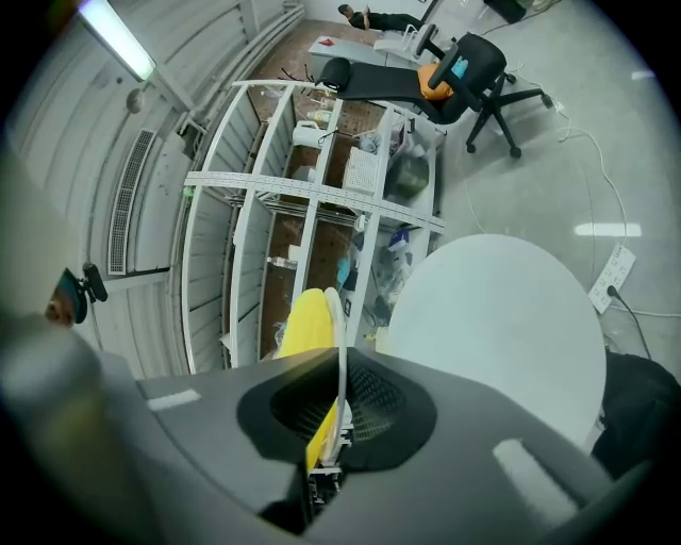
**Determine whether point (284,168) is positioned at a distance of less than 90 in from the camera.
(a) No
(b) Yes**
b

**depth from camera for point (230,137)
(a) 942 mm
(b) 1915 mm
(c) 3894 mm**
a

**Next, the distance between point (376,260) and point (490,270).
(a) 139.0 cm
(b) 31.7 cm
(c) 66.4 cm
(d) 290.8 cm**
a

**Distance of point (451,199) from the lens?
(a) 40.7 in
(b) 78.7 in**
a

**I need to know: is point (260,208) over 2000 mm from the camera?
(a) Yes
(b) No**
b

